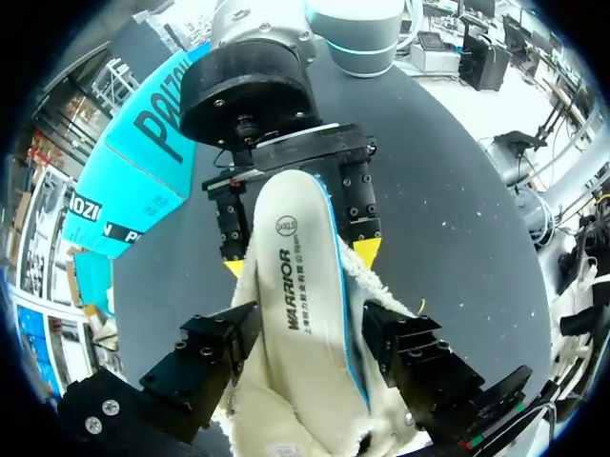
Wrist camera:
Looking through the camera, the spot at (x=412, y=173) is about 173 millimeters away.
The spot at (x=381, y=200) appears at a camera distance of 171 millimeters.
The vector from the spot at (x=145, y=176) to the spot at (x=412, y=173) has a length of 296 millimeters.
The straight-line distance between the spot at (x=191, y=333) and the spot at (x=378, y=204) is 167 millimeters.
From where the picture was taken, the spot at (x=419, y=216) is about 159 millimeters away.
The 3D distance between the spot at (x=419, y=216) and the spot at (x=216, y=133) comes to 168 millimeters.
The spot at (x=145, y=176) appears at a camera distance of 172 millimeters.
